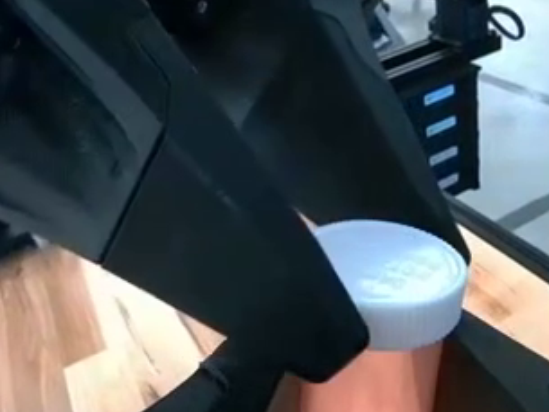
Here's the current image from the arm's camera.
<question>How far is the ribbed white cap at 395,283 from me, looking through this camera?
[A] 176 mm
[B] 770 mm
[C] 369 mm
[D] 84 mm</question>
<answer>[D] 84 mm</answer>
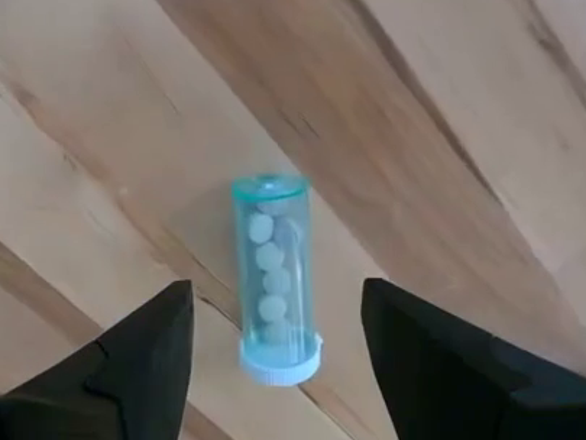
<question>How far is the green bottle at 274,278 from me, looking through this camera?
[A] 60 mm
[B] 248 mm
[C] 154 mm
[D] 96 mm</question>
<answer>[C] 154 mm</answer>
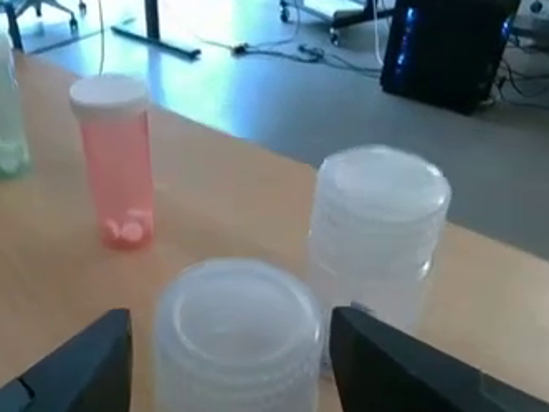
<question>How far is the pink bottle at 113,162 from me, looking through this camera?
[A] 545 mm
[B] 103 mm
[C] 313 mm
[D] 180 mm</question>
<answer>[D] 180 mm</answer>
